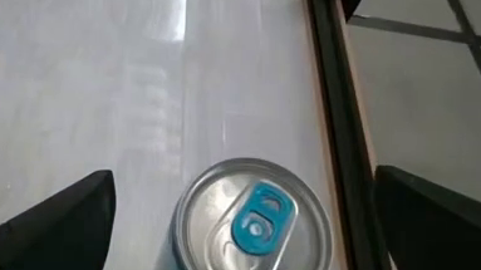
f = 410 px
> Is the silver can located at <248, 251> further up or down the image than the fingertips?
In the image, the silver can located at <248, 251> appears further down.
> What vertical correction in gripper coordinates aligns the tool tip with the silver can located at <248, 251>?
You'd move 2.8 centimetres down.
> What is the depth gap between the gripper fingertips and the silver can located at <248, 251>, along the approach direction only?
Around 1.2 centimetres to go.
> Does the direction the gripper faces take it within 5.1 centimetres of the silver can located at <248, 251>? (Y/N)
Y
